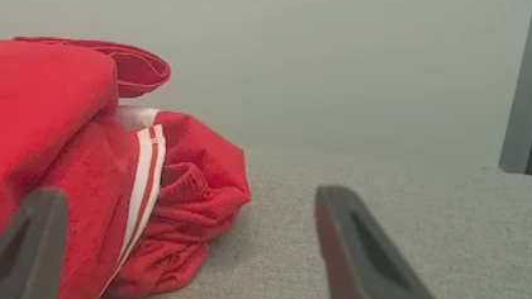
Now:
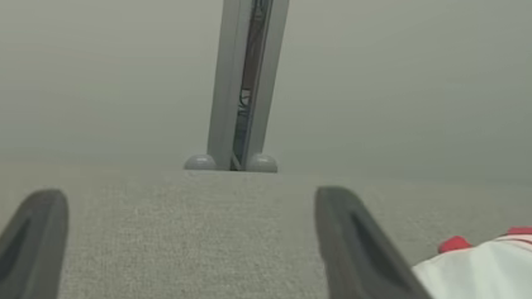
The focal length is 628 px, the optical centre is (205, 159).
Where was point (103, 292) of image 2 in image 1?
[436, 255]
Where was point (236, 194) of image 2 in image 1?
out of view
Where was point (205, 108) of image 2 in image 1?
[503, 120]
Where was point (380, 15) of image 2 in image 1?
out of view
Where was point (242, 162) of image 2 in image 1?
out of view
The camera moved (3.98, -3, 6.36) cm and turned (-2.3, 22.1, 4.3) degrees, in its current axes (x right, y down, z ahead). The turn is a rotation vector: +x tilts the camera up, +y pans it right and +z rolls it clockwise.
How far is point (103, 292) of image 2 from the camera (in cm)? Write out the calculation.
In image 1: (436, 255)
Lens distortion: small
Corrected for the turn = (436, 255) rotated by (2.3, -22.1, -4.3) degrees = (189, 216)
Shift in x = 189 - 103 = 86 px
Pixels from centre = 189 - 205 = -16 px
Depth = (focal length × move right - pixels from centre × move ahead) / shift = (628 × 3.98 - (-16) × 6.36) / 86 = (2499.44 - (-101.76)) / 86 = 2601.2 / 86 = 30.2 cm
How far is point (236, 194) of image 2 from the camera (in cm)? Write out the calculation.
In image 1: out of view, so can't triangulate
Depth ≈ 41.0 cm
